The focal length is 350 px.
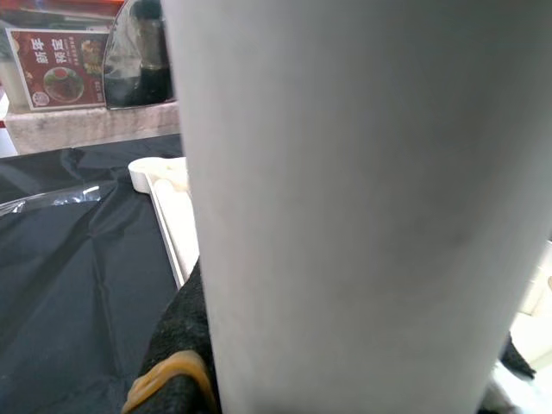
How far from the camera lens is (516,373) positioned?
2.38 inches

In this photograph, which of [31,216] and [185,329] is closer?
[185,329]

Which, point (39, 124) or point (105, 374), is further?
point (39, 124)

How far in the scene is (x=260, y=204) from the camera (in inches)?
2.04

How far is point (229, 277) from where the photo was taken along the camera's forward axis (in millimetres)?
60

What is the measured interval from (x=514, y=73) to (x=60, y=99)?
3.672 feet

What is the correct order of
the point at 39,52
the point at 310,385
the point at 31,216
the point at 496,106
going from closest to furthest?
the point at 496,106
the point at 310,385
the point at 31,216
the point at 39,52

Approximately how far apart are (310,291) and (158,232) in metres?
0.403

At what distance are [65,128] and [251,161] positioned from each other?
3.511 feet

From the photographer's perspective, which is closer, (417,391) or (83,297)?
(417,391)

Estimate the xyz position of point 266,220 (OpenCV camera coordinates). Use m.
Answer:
(-0.002, 0.002, 0.052)

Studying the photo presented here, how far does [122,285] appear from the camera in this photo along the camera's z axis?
0.346 meters

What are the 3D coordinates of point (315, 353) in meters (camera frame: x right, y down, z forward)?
(0.006, 0.025, 0.058)

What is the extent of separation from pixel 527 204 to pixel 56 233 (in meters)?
0.485

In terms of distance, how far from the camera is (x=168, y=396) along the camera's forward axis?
0.060 metres

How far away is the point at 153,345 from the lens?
0.069 metres

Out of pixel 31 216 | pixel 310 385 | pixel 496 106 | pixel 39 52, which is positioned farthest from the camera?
pixel 39 52

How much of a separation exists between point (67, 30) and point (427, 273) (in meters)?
1.091

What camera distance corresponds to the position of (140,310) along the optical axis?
31.7cm

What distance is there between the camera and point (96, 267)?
1.208ft

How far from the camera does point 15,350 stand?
281mm

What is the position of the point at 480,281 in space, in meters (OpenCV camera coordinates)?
(0.030, 0.011, 0.051)
